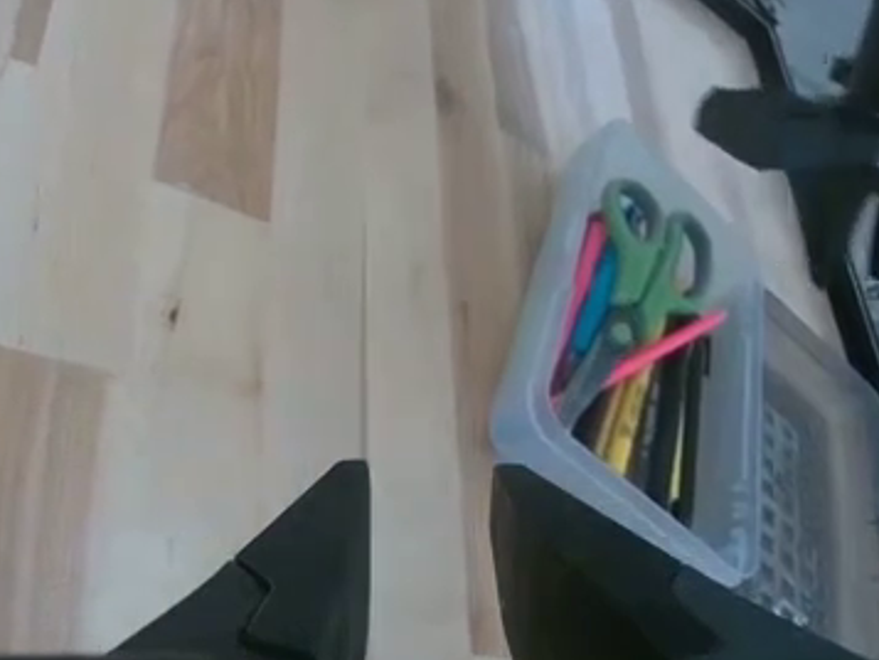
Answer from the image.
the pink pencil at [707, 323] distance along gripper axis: 0.317 m.
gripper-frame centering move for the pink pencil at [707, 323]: Right 0.179 m, down 0.081 m.
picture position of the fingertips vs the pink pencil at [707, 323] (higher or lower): Lower.
